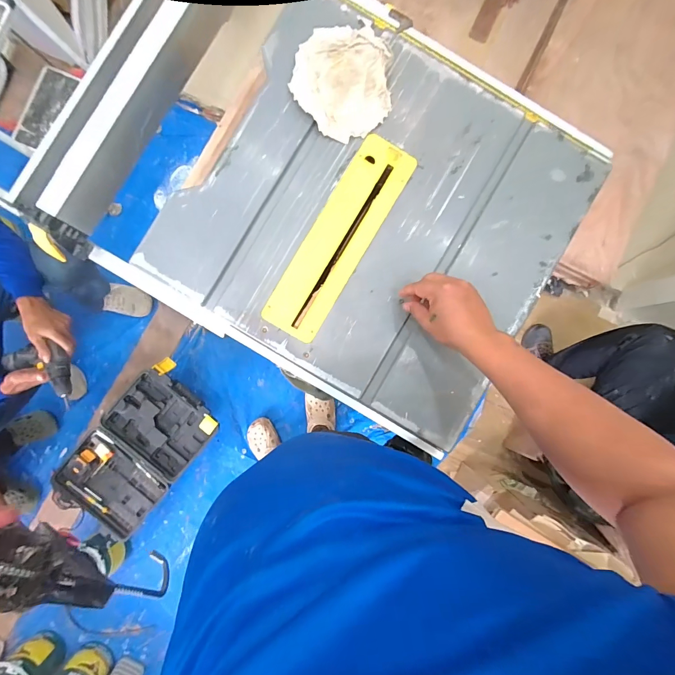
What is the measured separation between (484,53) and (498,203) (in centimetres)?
122.1

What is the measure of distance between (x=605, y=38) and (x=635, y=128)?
425mm

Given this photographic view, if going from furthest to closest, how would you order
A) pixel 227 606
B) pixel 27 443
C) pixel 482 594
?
pixel 27 443 > pixel 227 606 > pixel 482 594

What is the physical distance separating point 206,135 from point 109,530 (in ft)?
5.06

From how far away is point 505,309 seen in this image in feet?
1.91

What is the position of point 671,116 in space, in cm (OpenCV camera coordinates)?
(121.5, -80.3, 135.2)

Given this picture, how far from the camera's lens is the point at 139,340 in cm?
135.3

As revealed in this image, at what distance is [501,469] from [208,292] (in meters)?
1.30

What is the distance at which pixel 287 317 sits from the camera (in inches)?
21.89

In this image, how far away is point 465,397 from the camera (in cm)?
56.4

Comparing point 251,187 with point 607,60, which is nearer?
point 251,187

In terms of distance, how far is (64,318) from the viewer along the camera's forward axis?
0.84 meters

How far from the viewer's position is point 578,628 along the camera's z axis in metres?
0.14

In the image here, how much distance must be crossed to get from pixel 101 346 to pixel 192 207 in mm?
1043

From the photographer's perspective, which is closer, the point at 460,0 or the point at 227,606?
the point at 227,606

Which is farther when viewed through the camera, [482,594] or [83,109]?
[83,109]

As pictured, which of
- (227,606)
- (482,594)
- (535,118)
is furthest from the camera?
(535,118)

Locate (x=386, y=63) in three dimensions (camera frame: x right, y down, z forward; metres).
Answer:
(0.073, -0.425, 0.555)

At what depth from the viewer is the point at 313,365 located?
553mm

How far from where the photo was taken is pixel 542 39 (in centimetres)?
143.5

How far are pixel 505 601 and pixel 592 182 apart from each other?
0.67 m

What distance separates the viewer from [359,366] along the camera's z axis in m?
0.56

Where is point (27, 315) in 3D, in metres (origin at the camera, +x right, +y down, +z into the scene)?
(-0.757, -0.052, 0.797)
